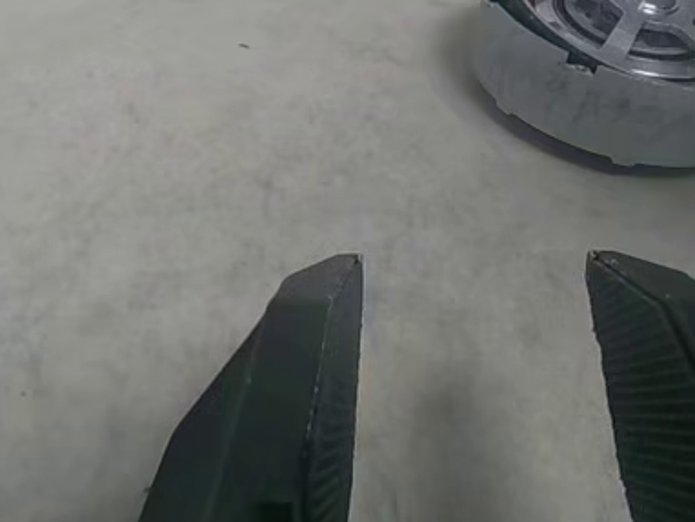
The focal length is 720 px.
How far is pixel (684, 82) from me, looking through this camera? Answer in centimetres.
16.4 centimetres
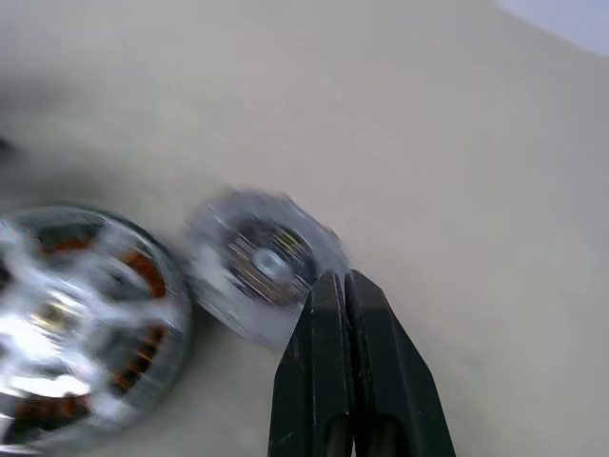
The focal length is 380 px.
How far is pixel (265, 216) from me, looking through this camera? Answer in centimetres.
15.7 centimetres
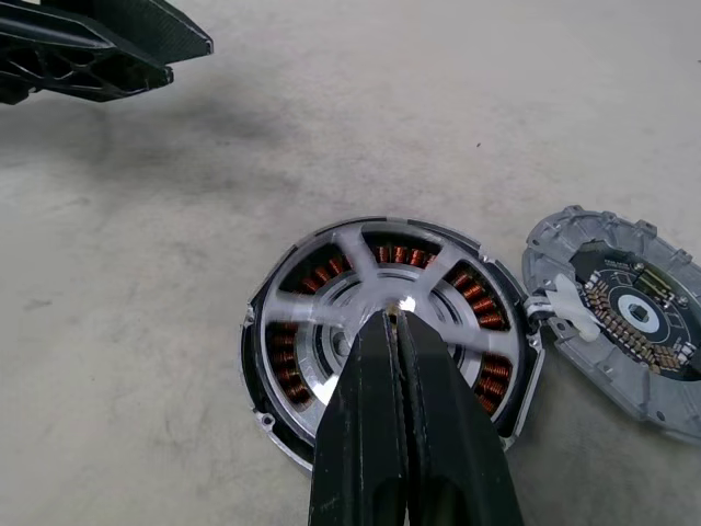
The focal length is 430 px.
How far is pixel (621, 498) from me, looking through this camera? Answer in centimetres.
12.0 centimetres
